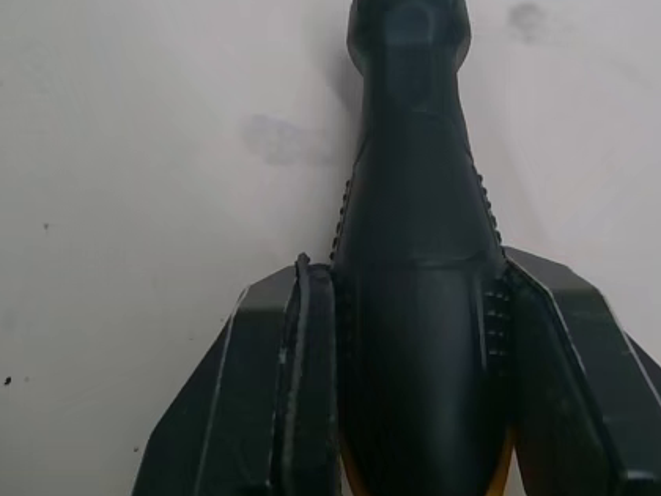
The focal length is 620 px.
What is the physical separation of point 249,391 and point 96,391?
0.04 metres

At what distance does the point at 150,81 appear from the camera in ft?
0.36

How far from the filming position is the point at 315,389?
0.216 ft

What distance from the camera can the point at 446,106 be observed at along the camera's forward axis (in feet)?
0.30

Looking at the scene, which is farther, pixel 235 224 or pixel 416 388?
pixel 235 224

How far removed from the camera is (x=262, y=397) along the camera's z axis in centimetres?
6.3

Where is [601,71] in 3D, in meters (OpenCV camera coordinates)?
(0.049, -0.032, 0.108)

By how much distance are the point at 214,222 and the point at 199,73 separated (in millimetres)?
29

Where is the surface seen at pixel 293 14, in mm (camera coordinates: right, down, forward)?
(-7, -43, 112)

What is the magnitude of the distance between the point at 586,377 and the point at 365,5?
6.7 cm

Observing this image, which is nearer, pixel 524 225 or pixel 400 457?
pixel 400 457

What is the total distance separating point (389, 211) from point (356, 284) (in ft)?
0.04

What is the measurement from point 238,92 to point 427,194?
4.3 cm

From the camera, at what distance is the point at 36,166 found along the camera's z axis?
10.6cm

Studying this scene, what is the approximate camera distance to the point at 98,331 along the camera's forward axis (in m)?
0.10

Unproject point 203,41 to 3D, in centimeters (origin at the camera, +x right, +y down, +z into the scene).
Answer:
(-2.3, -3.7, 11.1)

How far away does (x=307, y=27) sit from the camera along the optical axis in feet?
0.36

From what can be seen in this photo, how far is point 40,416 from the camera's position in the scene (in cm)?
9.3

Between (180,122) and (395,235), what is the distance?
48mm

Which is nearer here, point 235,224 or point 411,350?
point 411,350

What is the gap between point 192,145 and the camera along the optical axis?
0.11 meters
